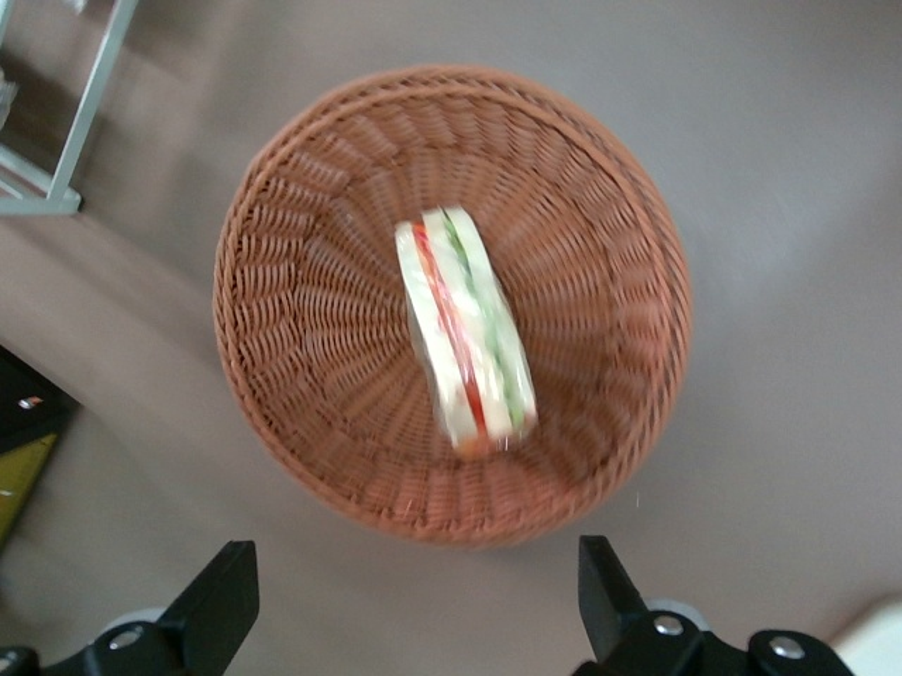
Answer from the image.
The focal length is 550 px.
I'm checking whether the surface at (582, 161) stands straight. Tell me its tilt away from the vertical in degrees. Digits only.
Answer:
25
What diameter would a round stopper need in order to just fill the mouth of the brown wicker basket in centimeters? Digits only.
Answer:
28
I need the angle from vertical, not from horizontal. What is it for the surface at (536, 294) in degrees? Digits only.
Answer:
87
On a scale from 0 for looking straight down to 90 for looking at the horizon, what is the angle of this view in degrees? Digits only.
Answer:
15
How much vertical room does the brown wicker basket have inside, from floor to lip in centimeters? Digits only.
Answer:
4
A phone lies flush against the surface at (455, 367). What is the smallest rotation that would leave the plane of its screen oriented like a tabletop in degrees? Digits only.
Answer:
38
